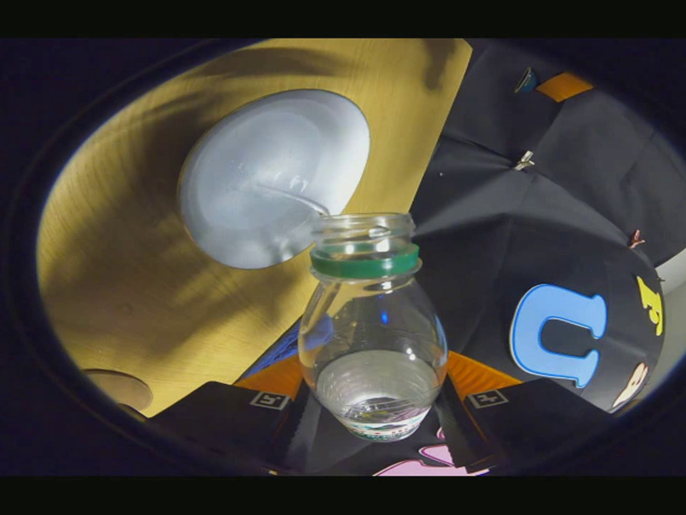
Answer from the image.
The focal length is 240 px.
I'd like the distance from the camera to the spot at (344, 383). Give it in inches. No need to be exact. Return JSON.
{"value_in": 3}

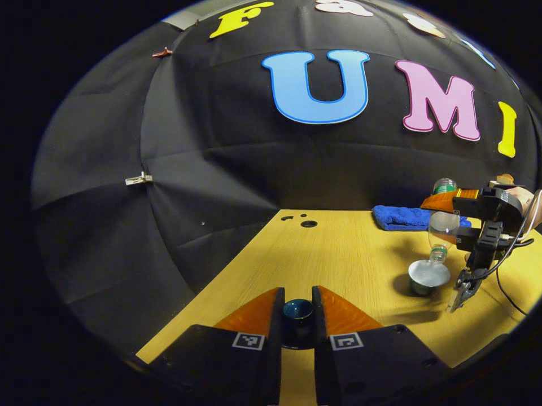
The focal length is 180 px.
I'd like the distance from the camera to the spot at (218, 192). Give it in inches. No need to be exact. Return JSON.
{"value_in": 27}

